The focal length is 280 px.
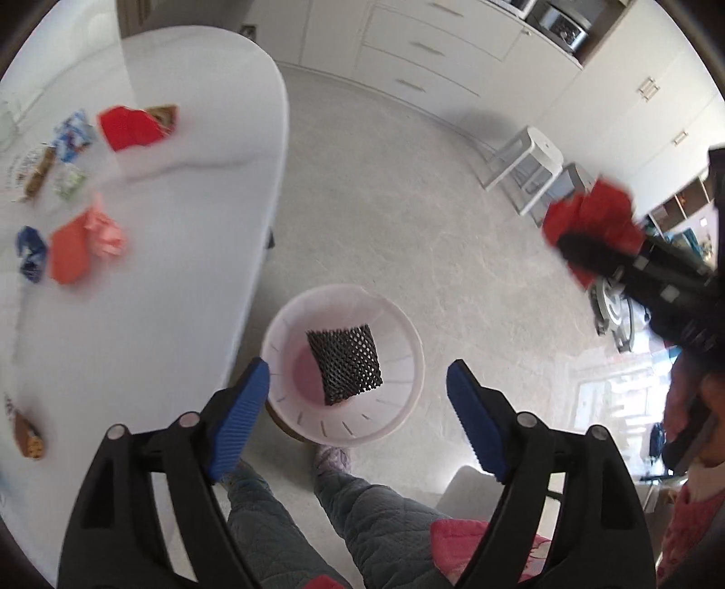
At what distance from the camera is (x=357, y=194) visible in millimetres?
1152

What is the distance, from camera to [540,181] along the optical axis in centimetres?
141.5

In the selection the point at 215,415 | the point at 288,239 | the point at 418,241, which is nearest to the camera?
the point at 215,415

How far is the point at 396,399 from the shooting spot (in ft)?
1.41

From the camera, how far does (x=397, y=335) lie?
1.432 ft

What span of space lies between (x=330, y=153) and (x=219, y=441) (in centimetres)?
135.0

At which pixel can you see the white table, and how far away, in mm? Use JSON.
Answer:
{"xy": [181, 254], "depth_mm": 166}

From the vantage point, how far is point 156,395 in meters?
0.13

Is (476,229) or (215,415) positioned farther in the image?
(476,229)

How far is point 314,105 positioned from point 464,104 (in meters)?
0.92

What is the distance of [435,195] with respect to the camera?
4.147ft

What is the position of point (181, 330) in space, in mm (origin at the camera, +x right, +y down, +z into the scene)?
(-111, 22, 151)

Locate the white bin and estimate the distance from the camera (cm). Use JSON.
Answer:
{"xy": [408, 354], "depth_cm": 42.3}

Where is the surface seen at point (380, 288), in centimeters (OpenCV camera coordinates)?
(8.6, -2.2, 102.3)

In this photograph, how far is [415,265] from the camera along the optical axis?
1.09m

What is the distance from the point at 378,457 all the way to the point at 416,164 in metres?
1.34

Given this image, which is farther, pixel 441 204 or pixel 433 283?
pixel 441 204

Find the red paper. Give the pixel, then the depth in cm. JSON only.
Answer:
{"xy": [589, 218], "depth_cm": 7.4}

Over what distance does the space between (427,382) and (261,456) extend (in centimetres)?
62.2

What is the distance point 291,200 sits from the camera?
106.6 cm
